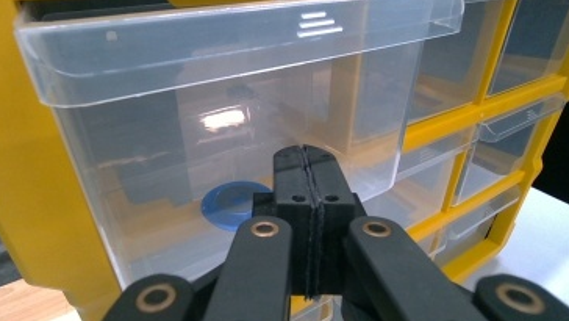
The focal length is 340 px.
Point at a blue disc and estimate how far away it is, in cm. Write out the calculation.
Position in the image: (227, 199)
Edge pixels: (211, 223), (252, 182)
Apparent size = √((252 − 211)² + (223 − 182)²) = 58 px
Real size ≈ 2.3 cm
Depth = focal length × real size / apparent size = 340 × 2.3 / 58 = 13.5 cm
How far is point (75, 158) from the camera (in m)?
0.10
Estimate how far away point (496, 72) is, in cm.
22.6
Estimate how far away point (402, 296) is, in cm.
5.6
